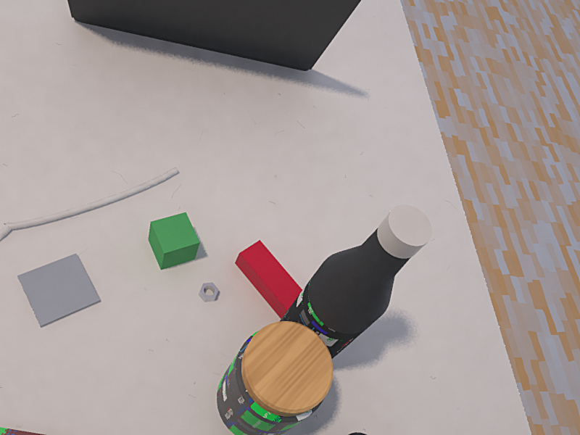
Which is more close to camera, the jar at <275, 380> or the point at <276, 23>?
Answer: The jar at <275, 380>.
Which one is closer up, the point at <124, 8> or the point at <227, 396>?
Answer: The point at <227, 396>.
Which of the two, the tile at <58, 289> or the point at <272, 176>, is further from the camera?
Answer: The point at <272, 176>.
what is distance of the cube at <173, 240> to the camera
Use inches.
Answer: Approx. 19.9 inches.
